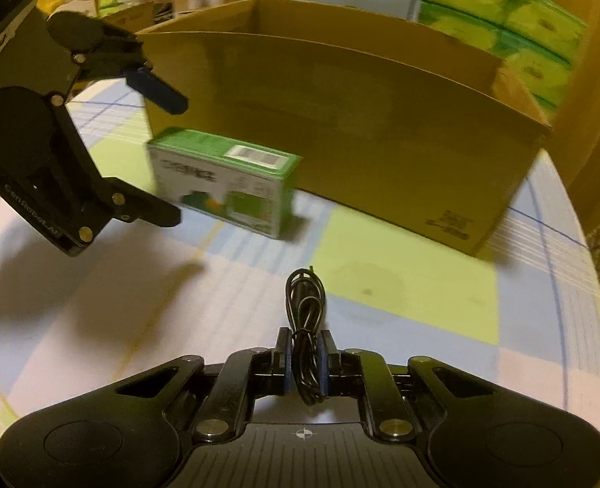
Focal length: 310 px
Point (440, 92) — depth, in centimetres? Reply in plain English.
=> Point (440, 92) lies at roughly 15.5 cm from the camera.
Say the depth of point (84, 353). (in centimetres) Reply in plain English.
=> Seen from the camera, point (84, 353) lies at a depth of 15.3 cm.
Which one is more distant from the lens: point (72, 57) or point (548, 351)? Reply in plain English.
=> Between point (72, 57) and point (548, 351), the object deeper in the scene is point (548, 351).
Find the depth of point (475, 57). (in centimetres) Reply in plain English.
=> The camera sees point (475, 57) at a depth of 27.3 cm.
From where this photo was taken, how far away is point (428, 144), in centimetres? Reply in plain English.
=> Measured from the camera, point (428, 144) is 18.3 cm away.
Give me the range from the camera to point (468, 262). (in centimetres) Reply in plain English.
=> As far as I can tell, point (468, 262) is 22.9 cm from the camera.
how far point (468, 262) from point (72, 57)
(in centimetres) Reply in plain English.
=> A straight line from point (468, 262) to point (72, 57) would be 31.2 cm long.
